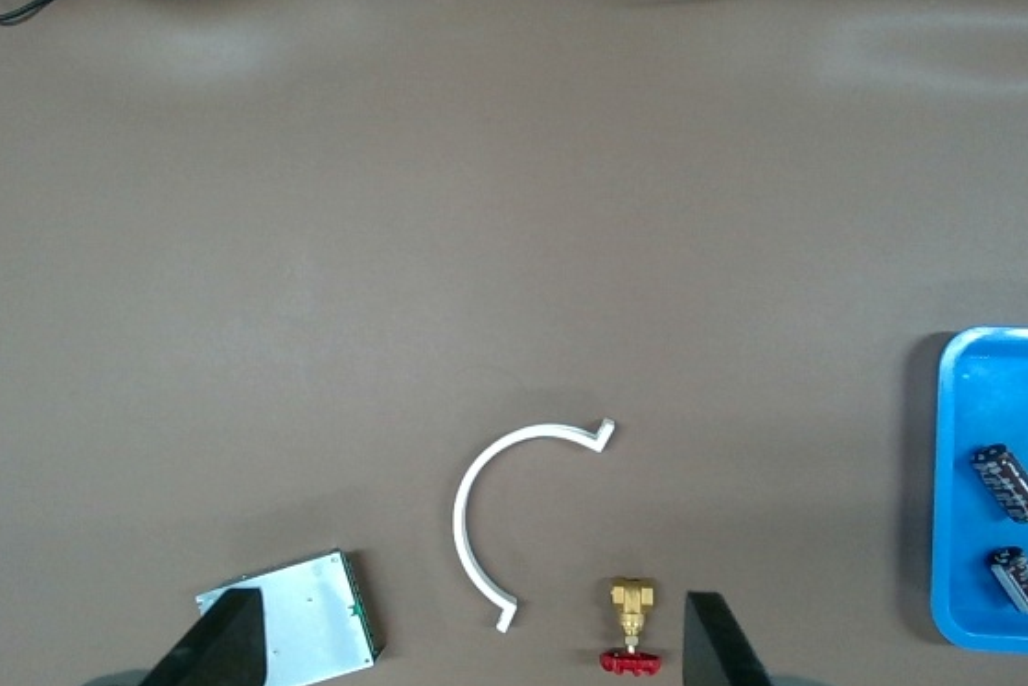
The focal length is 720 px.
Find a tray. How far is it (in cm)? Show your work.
Position in the image: (1021, 388)
Edges: (1016, 328), (1016, 651)
Apparent span = 651 - 328 = 323 px
Physical span ~ 26.1 cm
Distance = focal length * physical span / apparent span = 720 * 26.1 / 323 = 58.2 cm
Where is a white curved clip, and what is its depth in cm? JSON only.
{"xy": [547, 431], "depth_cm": 59.8}
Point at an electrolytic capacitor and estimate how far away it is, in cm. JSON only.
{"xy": [1010, 482], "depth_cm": 57.1}
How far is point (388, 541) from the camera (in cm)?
62.6
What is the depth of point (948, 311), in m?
0.608
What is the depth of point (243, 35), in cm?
64.4
